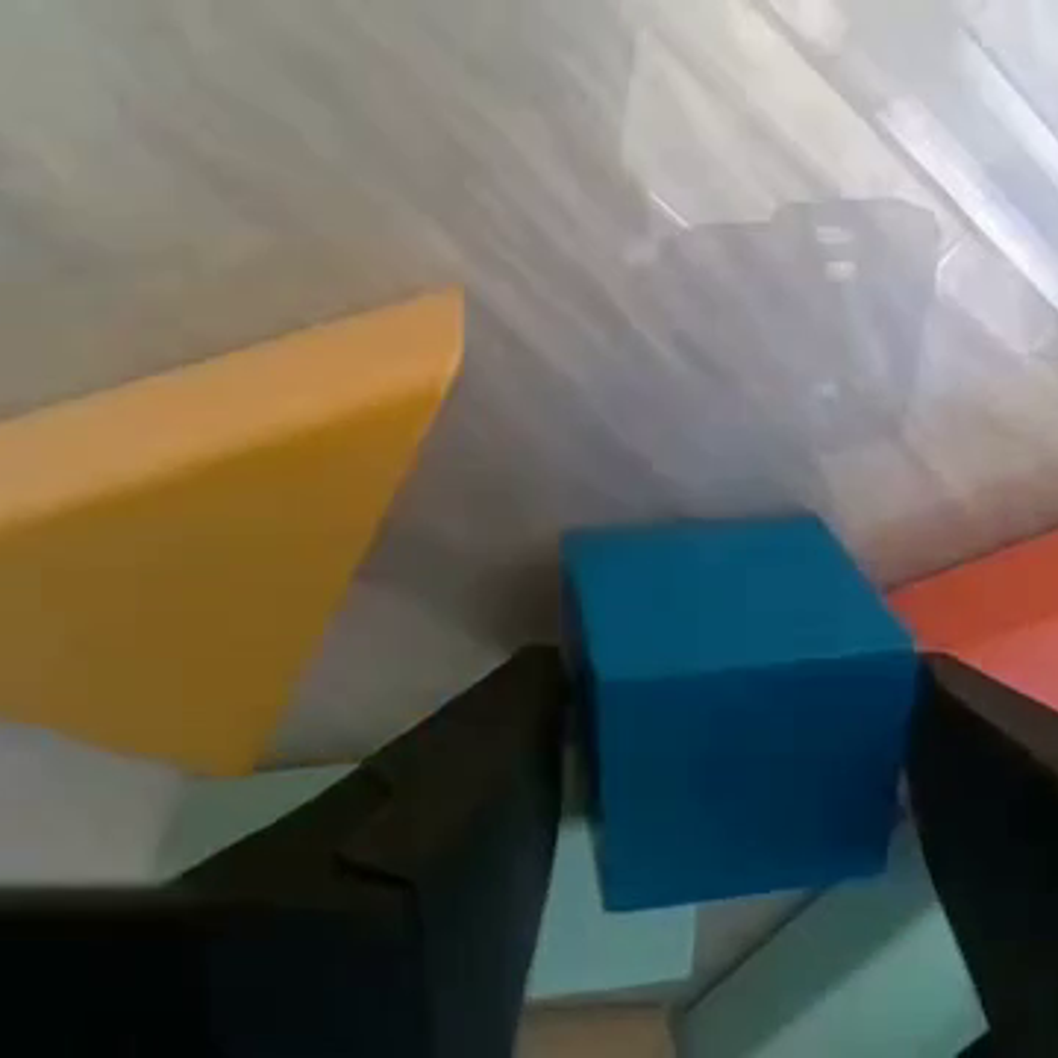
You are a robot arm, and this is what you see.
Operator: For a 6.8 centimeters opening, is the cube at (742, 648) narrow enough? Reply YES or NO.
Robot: YES
